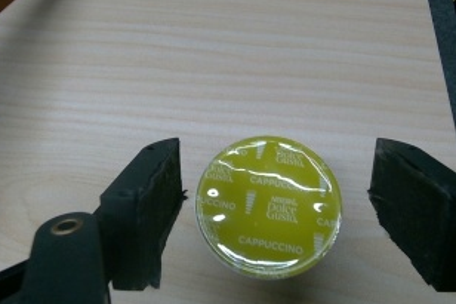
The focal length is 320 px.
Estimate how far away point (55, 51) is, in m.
0.203
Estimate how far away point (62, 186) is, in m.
0.159
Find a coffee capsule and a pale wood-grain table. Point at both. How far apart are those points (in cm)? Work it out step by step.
Coffee capsule: pixel (268, 206), depth ~ 11.4 cm
Pale wood-grain table: pixel (246, 49), depth ~ 19.9 cm
Gap across the image ~ 7.9 cm
Depth gap = 19.9 - 11.4 = 8.5 cm
Distance = sqrt(gap across the image**2 + depth gap**2) = sqrt(7.9**2 + 8.5**2) = 11.6 cm
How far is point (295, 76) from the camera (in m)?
0.189
